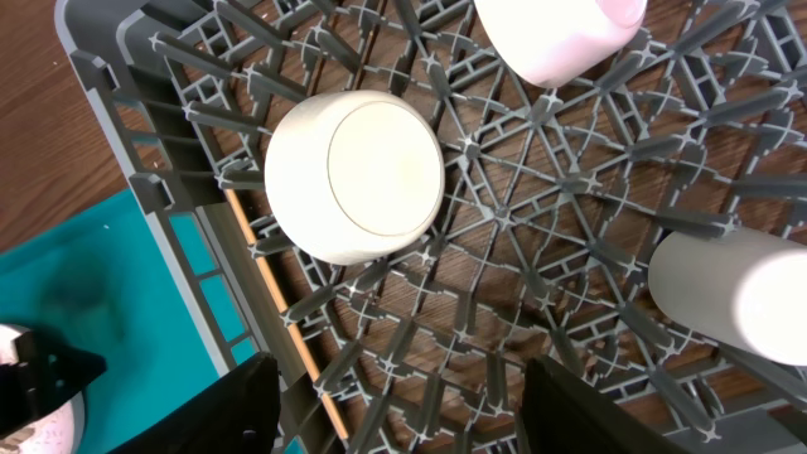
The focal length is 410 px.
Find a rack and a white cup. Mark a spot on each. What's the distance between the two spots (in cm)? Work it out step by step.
Rack: pixel (530, 240), depth ~ 31.9 cm
White cup: pixel (354, 174), depth ~ 23.3 cm
Gap across the image ~ 13.3 cm
Depth gap = 31.9 - 23.3 = 8.6 cm
Distance = sqrt(gap across the image**2 + depth gap**2) = sqrt(13.3**2 + 8.6**2) = 15.8 cm
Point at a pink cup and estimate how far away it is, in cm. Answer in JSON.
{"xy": [555, 39], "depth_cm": 21.3}
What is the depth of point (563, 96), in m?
0.30
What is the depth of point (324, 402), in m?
0.35
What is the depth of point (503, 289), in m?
0.33
